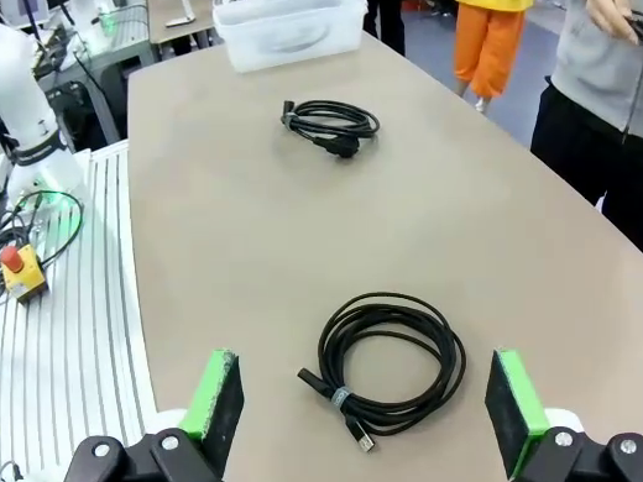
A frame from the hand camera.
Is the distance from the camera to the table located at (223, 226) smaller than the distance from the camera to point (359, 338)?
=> No
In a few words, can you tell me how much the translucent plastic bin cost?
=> Can't tell from the photo.
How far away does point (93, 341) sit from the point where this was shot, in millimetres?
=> About 647 mm
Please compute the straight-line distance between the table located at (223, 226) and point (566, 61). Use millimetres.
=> About 656 mm
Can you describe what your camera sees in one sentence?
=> Two coiled black cables lie on a beige table between my green-and-black gripper fingers, with a clear plastic bin at the far end, people standing nearby and a white robot arm to the left.
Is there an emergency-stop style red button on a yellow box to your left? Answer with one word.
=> Yes
